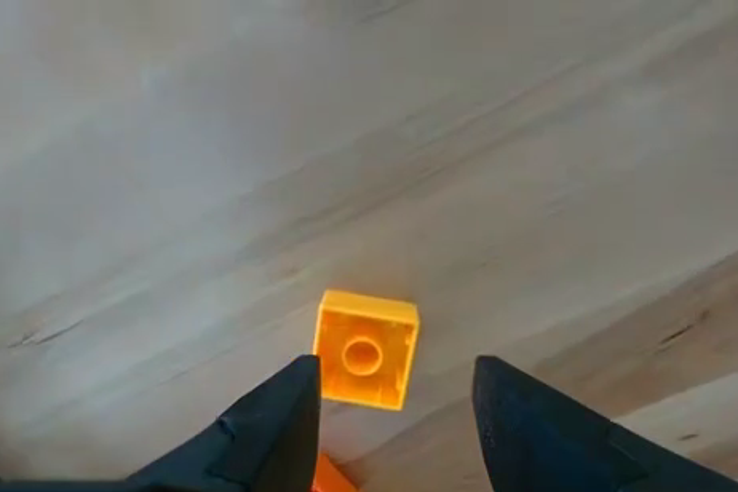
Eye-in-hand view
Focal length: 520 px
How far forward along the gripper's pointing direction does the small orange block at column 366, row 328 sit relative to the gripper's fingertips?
5.9 centimetres.
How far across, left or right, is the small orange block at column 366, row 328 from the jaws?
Left 0.8 centimetres.
